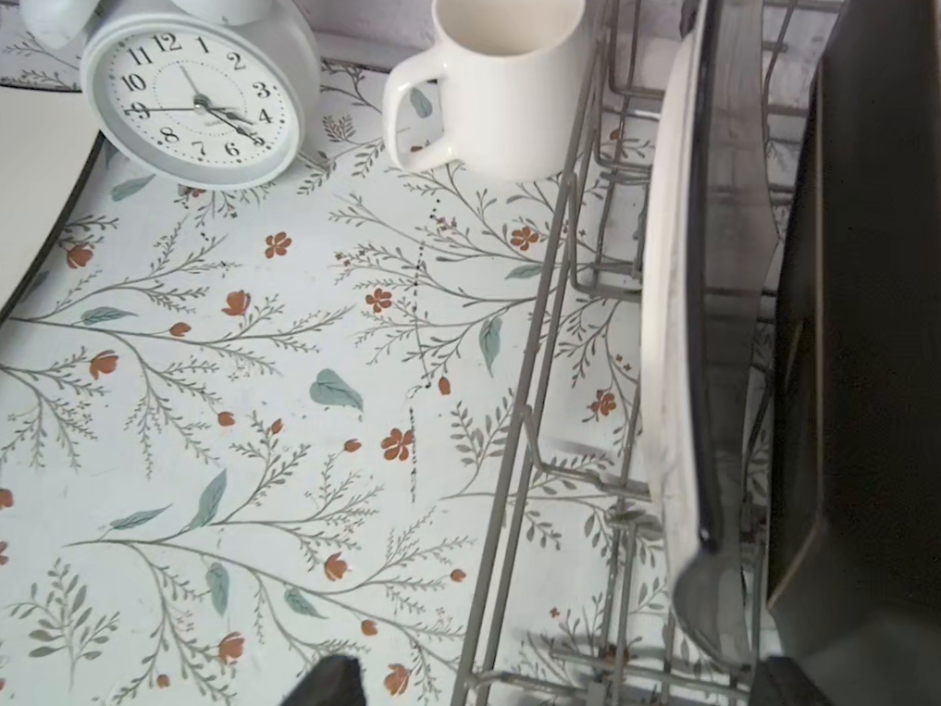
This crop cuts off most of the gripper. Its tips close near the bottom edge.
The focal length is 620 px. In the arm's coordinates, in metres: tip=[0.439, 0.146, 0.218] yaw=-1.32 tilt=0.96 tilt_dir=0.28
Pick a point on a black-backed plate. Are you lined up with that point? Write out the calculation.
Black-backed plate: pixel (877, 325)
Spot straight below the gripper: (574, 700)
Error right in the picture ≈ 0.065 m
Error up in the picture ≈ 0.065 m
Picture right, in the arm's axes = (cos(yaw), sin(yaw)) = (cos(-1.32), sin(-1.32)) = (0.248, -0.969)
Picture up, in the arm's axes = (-sin(yaw), cos(yaw)) = (0.969, 0.248)
Move = error right · picture right + error up · picture up = 0.065 · (0.248, -0.969) + 0.065 · (0.969, 0.248) = (0.079, -0.047) m
New position = tip + move = (0.439, 0.146) + (0.079, -0.047) = (0.518, 0.099) m
Distance to move = √(0.079² + (-0.047)²) = 0.092 m
Lined up (within 0.02 m)? 0.092 ≥ 0.02, so no
